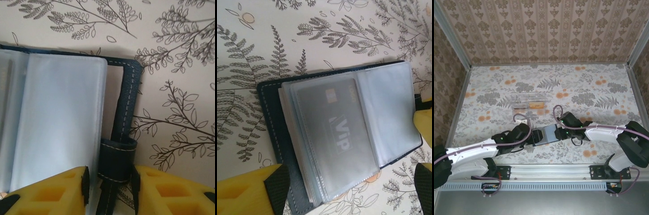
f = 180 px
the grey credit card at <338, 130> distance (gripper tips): 5.2 cm
